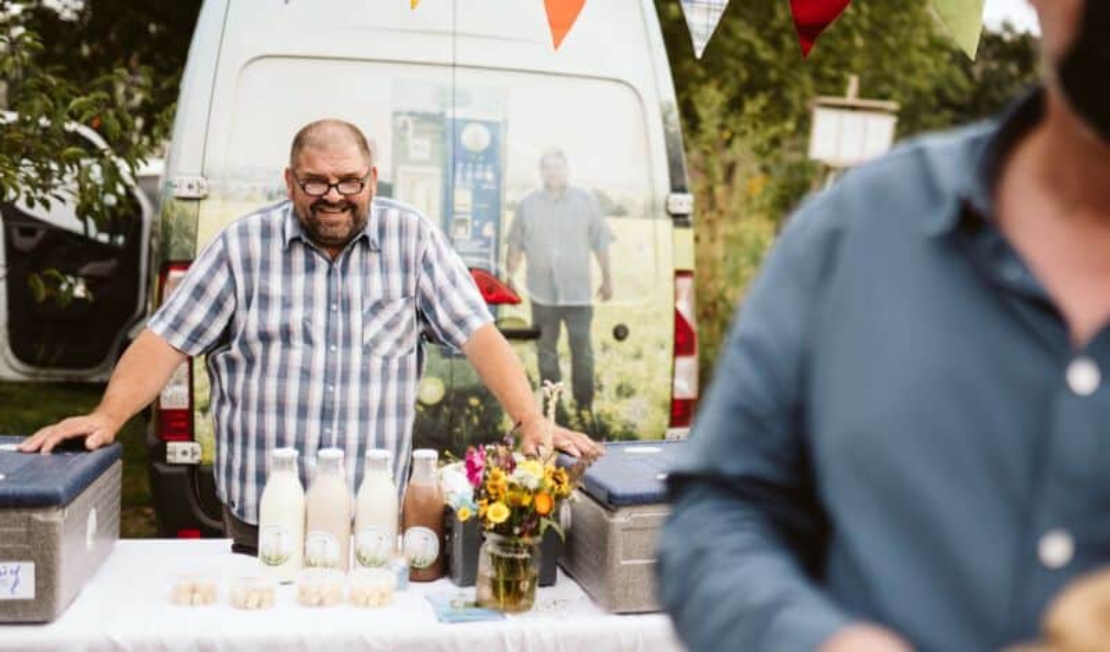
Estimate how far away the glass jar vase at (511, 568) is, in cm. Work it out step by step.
Opposite edges: (507, 536), (507, 613)
Real span ≈ 14.0 cm
Span in pixels = 613 - 536 = 77 px
Focal length ≈ 1390 px
Distance from the camera = focal length · real span / span in pixels = 1390 · 14.0 / 77 = 252.7 cm
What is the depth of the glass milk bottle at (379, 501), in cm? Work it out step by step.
Opposite edges: (379, 448), (373, 568)
Real span ≈ 22.6 cm
Span in pixels = √((379 - 373)² + (568 - 448)²) = 120 px
Distance from the camera = focal length · real span / span in pixels = 1390 · 22.6 / 120 = 261.8 cm
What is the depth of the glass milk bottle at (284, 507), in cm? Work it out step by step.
Opposite edges: (285, 447), (278, 583)
Real span ≈ 25.3 cm
Span in pixels = √((285 - 278)² + (583 - 447)²) = 136 px
Distance from the camera = focal length · real span / span in pixels = 1390 · 25.3 / 136 = 258.6 cm
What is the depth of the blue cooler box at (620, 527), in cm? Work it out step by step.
Opposite edges: (631, 440), (607, 611)
Real span ≈ 31.6 cm
Span in pixels = √((631 - 607)² + (611 - 440)²) = 173 px
Distance from the camera = focal length · real span / span in pixels = 1390 · 31.6 / 173 = 253.9 cm
